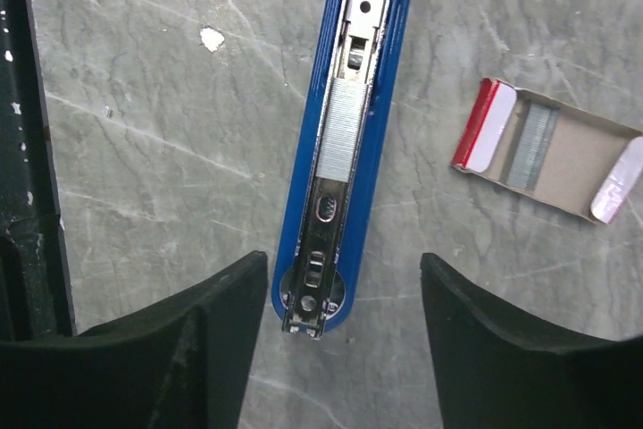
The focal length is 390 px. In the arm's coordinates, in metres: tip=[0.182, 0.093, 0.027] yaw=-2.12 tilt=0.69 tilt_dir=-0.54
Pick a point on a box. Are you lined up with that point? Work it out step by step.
Box: at (597, 151)
Going straight down, the gripper lands at: (341, 261)
Error right in the image ≈ 0.108 m
Error up in the image ≈ 0.042 m
Image right, in the arm's axes = (cos(yaw), sin(yaw)) = (cos(-2.12), sin(-2.12)) = (-0.522, -0.853)
Image up, in the arm's axes = (-sin(yaw), cos(yaw)) = (0.853, -0.522)
Move = error right · image right + error up · image up = 0.108 · (-0.522, -0.853) + 0.042 · (0.853, -0.522) = (-0.021, -0.114) m
Goal = tip + move = (0.182, 0.093) + (-0.021, -0.114) = (0.161, -0.021) m
Length of the move = √((-0.021)² + (-0.114)²) = 0.116 m
Lined up (within 0.02 m)? 0.116 ≥ 0.02, so no
